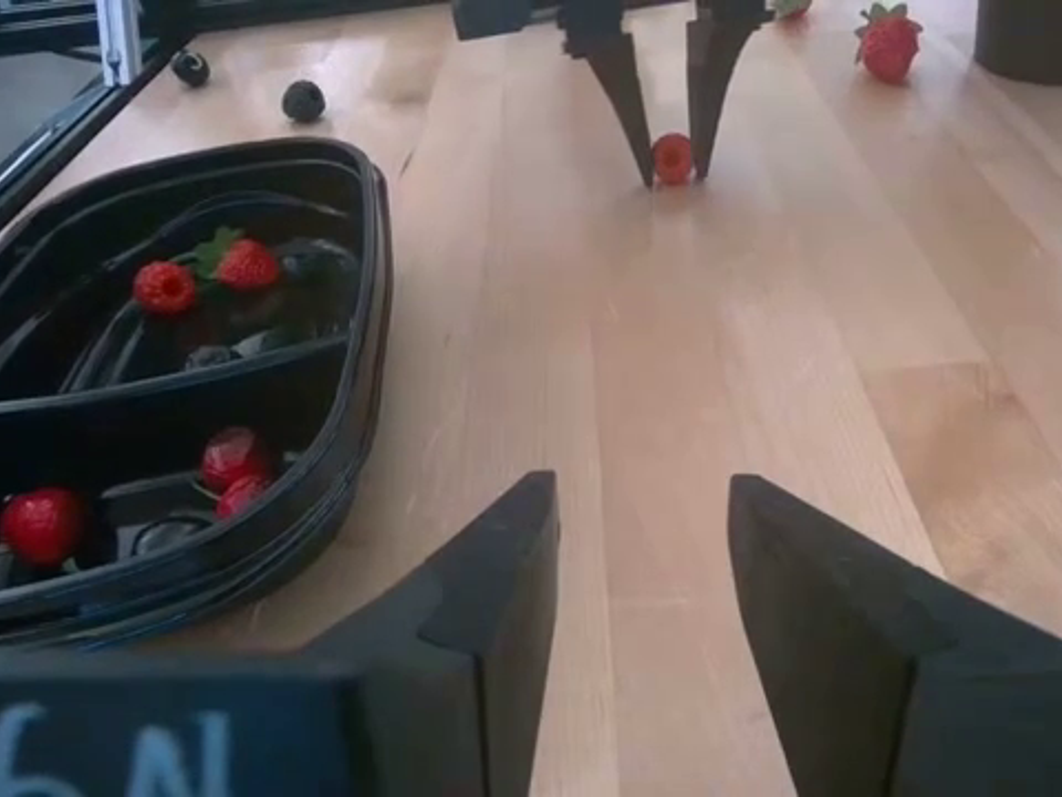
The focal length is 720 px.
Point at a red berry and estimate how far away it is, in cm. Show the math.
Pixel: (40, 521)
Opposite edges: (42, 490), (42, 565)
Size in pixels = 565 - 490 = 75 px
Actual size: about 2.3 cm
Distance = focal length * actual size / size in pixels = 720 * 2.3 / 75 = 22.1 cm
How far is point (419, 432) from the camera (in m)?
0.254
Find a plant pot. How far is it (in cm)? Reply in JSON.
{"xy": [1054, 43], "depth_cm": 37.3}
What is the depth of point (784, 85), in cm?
42.2
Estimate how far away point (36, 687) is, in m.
0.034
